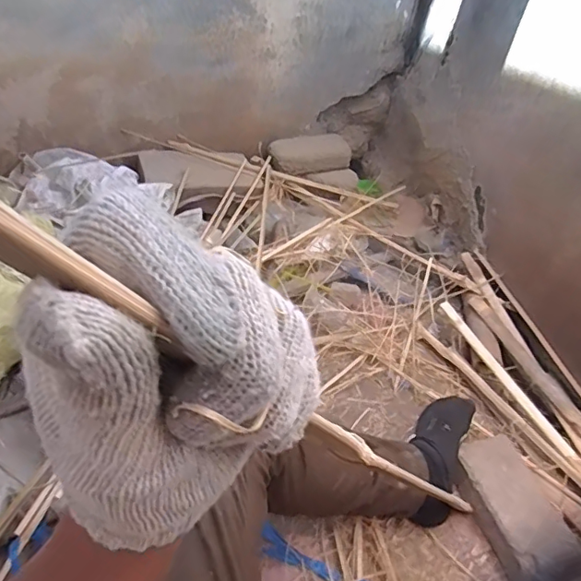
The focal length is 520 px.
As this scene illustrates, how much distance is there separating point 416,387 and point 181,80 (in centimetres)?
85.6

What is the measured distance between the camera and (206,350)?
13.1cm

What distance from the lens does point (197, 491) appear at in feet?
0.562

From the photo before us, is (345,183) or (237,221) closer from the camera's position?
(237,221)

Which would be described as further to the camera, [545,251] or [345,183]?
[345,183]

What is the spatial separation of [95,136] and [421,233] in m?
0.822

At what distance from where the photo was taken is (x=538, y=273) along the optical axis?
1.060 metres

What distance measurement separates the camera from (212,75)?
1.205 m

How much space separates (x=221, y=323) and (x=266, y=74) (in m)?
1.227

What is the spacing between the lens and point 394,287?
3.616 feet

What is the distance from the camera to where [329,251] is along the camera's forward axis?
3.860 feet

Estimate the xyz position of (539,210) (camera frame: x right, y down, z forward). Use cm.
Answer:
(48.8, -15.7, 101.9)

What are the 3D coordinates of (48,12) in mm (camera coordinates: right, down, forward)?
(-480, -551, 1029)

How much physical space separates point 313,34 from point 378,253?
52.7cm

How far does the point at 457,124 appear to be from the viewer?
1164 mm

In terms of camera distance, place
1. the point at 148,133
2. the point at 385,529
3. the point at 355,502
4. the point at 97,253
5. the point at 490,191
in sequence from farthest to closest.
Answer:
the point at 148,133 → the point at 490,191 → the point at 385,529 → the point at 355,502 → the point at 97,253

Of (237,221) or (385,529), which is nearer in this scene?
(385,529)

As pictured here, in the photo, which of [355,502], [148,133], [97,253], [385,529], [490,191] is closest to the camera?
[97,253]

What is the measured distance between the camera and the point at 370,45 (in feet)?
4.104

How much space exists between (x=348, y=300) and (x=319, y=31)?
2.045ft

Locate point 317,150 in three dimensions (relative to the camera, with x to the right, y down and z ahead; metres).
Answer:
(0.068, -0.351, 1.304)

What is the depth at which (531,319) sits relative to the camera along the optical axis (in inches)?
42.68

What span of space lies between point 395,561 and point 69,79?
112.1 centimetres
